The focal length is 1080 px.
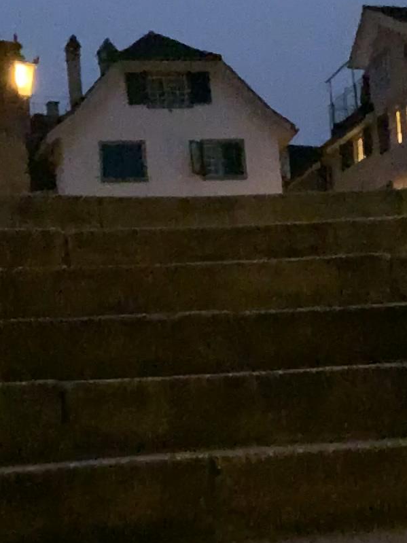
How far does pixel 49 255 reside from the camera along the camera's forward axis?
10.3ft

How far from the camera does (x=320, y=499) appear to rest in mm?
2071

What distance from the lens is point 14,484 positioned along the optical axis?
6.50 ft

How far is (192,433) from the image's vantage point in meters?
2.30

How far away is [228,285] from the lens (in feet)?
10.1

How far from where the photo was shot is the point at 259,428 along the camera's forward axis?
233 centimetres

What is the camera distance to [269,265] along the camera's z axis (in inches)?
128
